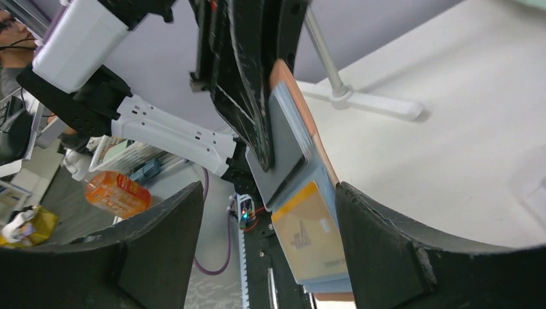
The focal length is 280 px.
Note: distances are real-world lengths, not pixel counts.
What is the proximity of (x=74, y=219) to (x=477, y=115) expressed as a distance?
3431 mm

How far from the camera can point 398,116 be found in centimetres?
53.2

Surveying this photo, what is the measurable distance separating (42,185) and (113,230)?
4.921 meters

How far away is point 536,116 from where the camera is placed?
1.359ft

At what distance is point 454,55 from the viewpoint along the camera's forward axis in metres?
0.556

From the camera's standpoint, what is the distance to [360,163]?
20.75 inches

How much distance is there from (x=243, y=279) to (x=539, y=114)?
0.543 metres

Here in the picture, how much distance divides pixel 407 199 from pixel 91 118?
1.646ft

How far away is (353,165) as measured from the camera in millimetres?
532

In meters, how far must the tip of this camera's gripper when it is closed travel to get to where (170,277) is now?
0.066

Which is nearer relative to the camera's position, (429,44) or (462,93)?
(462,93)

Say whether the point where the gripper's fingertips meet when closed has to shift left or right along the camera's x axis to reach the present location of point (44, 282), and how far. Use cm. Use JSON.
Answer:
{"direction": "left", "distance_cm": 3.9}

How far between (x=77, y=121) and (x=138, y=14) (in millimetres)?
232

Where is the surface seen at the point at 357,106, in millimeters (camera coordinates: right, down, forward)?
(186, -106, 600)

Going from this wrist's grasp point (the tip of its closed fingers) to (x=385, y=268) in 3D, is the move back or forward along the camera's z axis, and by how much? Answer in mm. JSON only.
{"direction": "back", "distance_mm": 65}

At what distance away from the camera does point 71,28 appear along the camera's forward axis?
0.297 metres

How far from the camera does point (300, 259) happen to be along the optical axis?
0.206 metres

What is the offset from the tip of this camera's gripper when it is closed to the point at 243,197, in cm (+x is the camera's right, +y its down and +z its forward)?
(-6.2, 7.8, 47.2)

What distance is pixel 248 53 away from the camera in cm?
18.6

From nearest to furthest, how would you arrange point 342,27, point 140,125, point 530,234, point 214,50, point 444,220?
1. point 214,50
2. point 530,234
3. point 444,220
4. point 140,125
5. point 342,27

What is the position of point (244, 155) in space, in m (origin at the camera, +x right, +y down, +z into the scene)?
(-0.048, 0.000, 0.496)

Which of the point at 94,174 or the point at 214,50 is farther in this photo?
the point at 94,174

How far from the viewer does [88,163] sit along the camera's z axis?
1.376 m

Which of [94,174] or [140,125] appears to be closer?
[140,125]

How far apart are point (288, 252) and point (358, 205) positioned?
0.126 m

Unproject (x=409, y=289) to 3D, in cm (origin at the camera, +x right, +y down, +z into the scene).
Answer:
(3.5, 3.4, 7.0)

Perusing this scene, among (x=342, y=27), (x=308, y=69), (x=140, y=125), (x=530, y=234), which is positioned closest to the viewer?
(x=530, y=234)
